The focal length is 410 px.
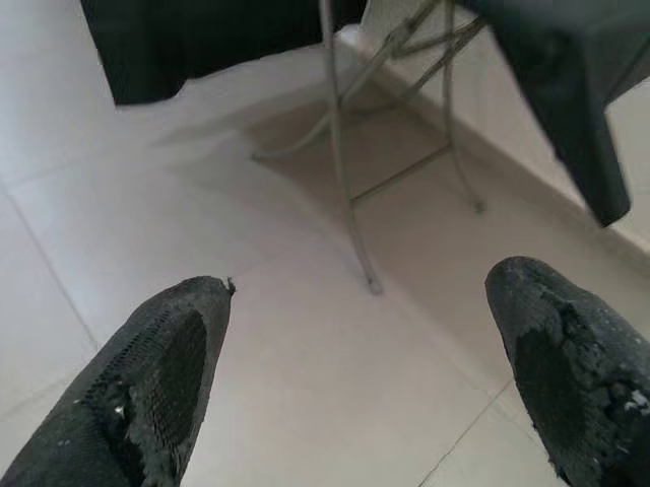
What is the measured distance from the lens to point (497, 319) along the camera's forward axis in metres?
0.096

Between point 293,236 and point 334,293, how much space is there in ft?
0.601

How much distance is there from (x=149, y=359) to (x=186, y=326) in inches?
0.43

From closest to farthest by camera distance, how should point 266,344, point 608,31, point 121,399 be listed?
point 121,399, point 608,31, point 266,344

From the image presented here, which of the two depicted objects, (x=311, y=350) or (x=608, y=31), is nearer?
(x=608, y=31)

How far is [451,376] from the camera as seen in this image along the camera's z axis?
87.7 centimetres

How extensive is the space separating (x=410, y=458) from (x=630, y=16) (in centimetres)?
76.8

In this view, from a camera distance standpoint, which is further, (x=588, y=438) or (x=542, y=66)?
(x=542, y=66)

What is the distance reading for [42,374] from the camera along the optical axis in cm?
80.6

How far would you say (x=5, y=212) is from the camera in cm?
98.9

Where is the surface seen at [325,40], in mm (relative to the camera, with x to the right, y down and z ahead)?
(0, -369, 758)

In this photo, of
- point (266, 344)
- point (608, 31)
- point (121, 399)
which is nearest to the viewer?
point (121, 399)

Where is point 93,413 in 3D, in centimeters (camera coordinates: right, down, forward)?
(-3.3, 2.5, 5.8)

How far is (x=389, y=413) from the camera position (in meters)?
0.827

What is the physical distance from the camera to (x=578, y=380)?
6.6 centimetres

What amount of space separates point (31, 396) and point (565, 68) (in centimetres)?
97.5

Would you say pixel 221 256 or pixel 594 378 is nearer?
pixel 594 378

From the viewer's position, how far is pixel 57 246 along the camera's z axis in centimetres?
95.5

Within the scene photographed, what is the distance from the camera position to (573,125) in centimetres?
27.8

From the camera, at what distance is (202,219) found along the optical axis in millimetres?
1028

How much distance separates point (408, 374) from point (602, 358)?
862mm

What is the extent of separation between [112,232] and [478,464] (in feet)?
3.111

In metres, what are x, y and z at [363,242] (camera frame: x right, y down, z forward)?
(0.096, 0.010, 1.048)
